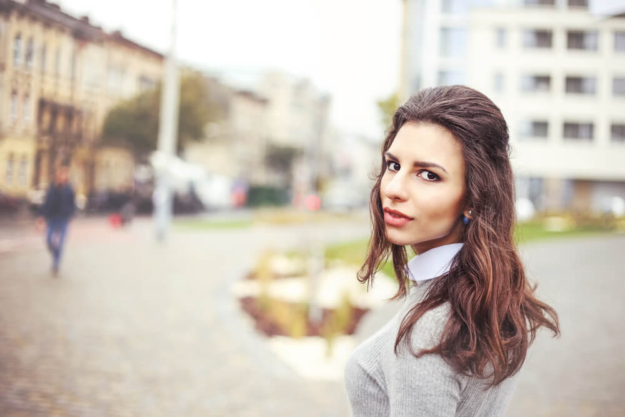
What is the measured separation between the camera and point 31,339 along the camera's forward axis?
20.7 ft

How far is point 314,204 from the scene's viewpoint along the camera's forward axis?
8.67m

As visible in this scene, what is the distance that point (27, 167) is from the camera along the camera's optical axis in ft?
18.9

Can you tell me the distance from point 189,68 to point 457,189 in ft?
74.9

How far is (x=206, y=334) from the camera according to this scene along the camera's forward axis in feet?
23.2

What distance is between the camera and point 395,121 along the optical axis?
4.72ft

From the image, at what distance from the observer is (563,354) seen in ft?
20.6

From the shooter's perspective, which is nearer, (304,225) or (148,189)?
(304,225)

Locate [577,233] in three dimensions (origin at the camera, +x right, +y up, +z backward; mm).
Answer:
(5749, -543, -12414)

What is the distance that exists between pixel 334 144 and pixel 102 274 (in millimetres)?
6437

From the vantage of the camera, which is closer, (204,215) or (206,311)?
(206,311)

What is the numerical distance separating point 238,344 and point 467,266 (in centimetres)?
570

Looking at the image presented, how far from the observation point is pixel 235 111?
4941 centimetres

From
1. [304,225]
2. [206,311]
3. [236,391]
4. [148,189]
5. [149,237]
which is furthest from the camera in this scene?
[148,189]

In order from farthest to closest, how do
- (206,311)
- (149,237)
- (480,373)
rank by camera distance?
(149,237) → (206,311) → (480,373)

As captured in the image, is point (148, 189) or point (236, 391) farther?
point (148, 189)

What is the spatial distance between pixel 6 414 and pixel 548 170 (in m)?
4.73

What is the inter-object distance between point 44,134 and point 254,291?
5.24 meters

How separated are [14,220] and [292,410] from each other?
194 inches

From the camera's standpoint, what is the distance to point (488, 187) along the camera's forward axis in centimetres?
130

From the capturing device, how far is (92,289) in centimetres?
945

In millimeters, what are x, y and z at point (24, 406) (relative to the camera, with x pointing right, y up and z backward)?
(-2247, -1544, -4453)

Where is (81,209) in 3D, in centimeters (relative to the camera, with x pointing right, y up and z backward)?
(-507, -3, -1255)
